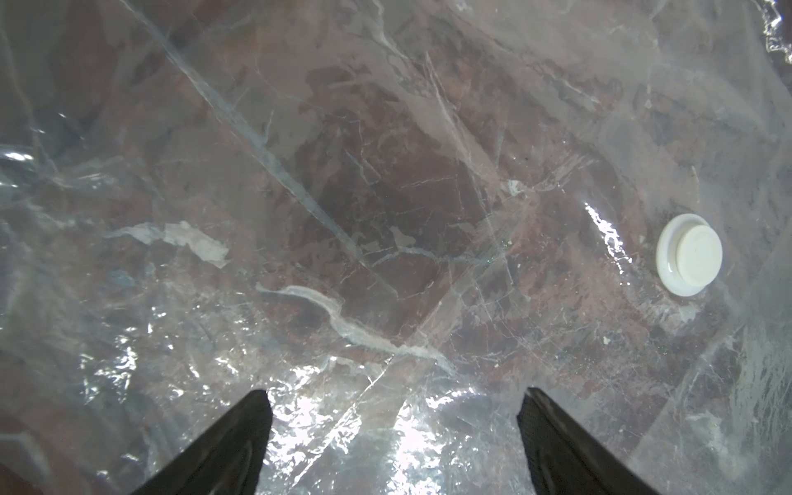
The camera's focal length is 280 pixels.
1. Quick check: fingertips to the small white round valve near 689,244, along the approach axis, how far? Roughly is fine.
10 cm
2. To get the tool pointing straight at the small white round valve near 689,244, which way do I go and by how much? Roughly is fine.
Right: 20 cm; up: 0 cm
